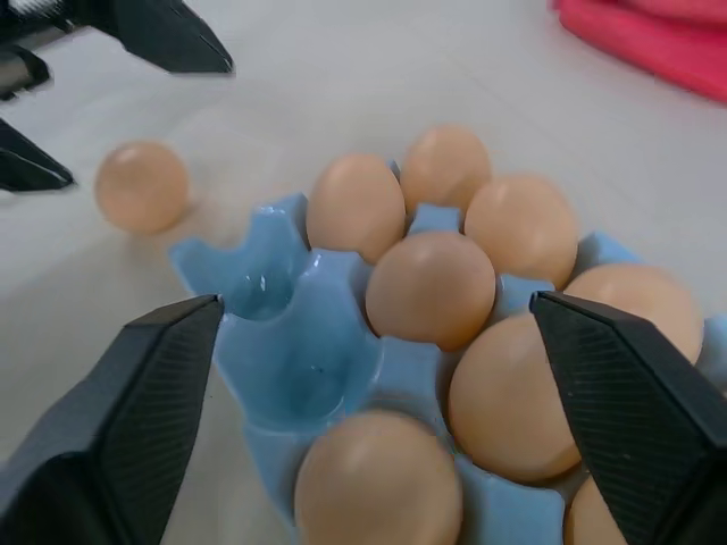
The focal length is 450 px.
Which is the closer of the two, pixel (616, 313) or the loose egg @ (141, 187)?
pixel (616, 313)
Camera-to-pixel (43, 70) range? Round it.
19 cm
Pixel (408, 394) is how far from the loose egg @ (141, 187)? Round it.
16 cm
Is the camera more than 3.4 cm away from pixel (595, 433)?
yes
